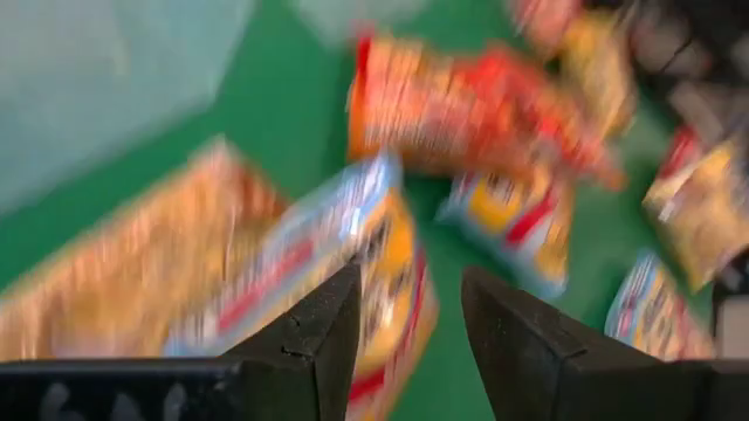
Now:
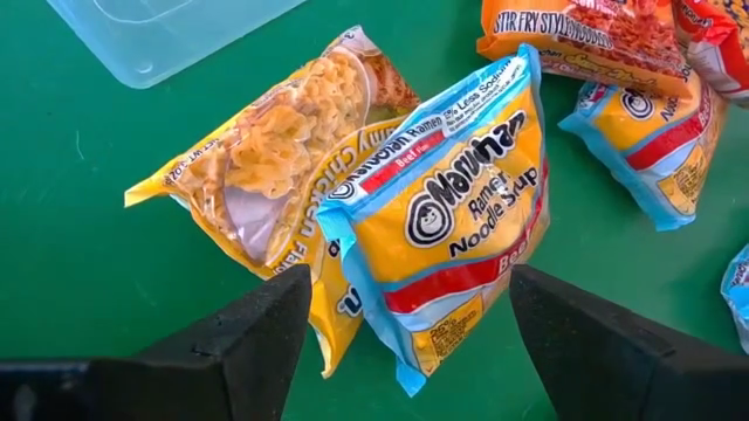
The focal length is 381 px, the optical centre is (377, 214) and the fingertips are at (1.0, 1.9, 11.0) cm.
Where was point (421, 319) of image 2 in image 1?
out of view
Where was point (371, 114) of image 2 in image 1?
[236, 236]
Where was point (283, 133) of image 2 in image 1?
[130, 279]
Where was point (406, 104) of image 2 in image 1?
[275, 214]
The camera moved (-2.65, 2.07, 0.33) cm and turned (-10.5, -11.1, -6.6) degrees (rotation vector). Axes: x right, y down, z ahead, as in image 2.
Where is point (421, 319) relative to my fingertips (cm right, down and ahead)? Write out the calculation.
Match in image 1: out of view, so can't triangulate
Estimated depth: about 14.2 cm
Right of the camera = (x - centre x) * depth / focal length = (421 - 377) * 14.2 / 381 = 1.6 cm
Down from the camera = (y - centre y) * depth / focal length = (319 - 214) * 14.2 / 381 = 3.9 cm
Offset = (right, down, depth) - fingertips = (1.6, 3.9, 14.2) - (1.0, 1.9, 11.0) = (0.6, 2.0, 3.2) cm
Is that point where the fingertips would close? no
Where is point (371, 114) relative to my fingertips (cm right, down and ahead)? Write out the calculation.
Match in image 1: (236, 236)
Lens distortion: small
With the camera's turn undone = (236, 236) rotated by (10.5, 11.1, 6.6) degrees = (317, 155)
Disparity in x = 317 - 371 = -54 px
Pixels from centre = 317 - 377 = -60 px
Depth = (focal length * move right - pixels from centre * move ahead) / disparity = (381 * (-2.65) - (-60) * 0.33) / (-54) = (-1009.65 - (-19.8)) / (-54) = -989.85 / (-54) = 18.3 cm
Right of the camera = (x - centre x) * depth / focal length = (371 - 377) * 18.3 / 381 = -0.3 cm
Down from the camera = (y - centre y) * depth / focal length = (114 - 214) * 18.3 / 381 = -4.8 cm
Offset = (right, down, depth) - fingertips = (-0.3, -4.8, 18.3) - (1.0, 1.9, 11.0) = (-1.3, -6.7, 7.3) cm
Is that point where the fingertips would close? no
